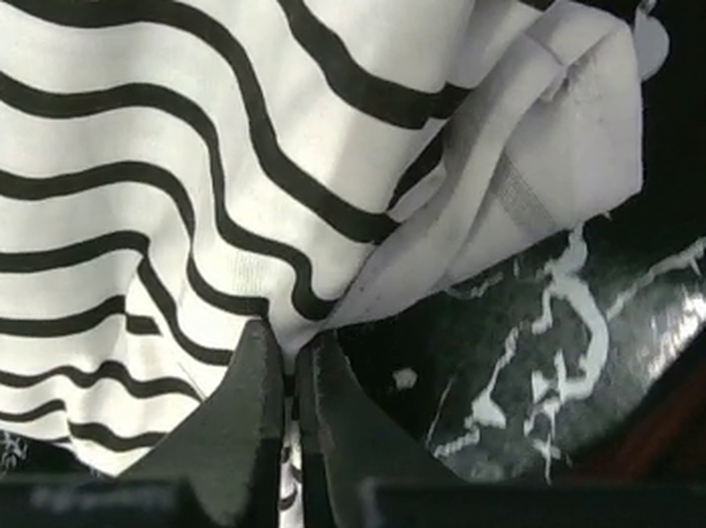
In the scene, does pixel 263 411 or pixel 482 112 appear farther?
pixel 482 112

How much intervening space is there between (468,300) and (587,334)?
25 mm

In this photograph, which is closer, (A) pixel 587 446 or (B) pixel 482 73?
(B) pixel 482 73

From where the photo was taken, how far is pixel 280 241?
133 millimetres

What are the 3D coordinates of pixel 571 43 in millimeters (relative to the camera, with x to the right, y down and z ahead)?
(33, -34, 121)

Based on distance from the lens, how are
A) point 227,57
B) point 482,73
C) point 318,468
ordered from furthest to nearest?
point 227,57, point 482,73, point 318,468

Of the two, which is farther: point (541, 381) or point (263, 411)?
point (541, 381)

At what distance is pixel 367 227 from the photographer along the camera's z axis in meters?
0.126

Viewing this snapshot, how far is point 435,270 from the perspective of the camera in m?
0.141

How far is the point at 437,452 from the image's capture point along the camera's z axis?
19.6 cm

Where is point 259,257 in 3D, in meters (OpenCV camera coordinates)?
(-0.016, -0.001, 0.138)

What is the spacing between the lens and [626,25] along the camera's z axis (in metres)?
0.121

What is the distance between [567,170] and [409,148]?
30 millimetres

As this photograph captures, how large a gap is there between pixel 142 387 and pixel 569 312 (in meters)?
0.107

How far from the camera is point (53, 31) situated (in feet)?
0.481

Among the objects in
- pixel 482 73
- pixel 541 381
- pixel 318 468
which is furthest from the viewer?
pixel 541 381

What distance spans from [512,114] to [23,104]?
0.098 metres

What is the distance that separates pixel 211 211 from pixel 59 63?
0.139ft

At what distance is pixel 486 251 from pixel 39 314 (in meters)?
0.112

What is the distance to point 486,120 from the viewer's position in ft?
0.417

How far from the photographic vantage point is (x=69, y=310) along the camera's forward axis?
0.628 ft

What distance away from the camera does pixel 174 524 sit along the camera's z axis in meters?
0.037

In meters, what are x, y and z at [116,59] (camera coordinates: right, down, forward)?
(-0.047, -0.040, 0.152)
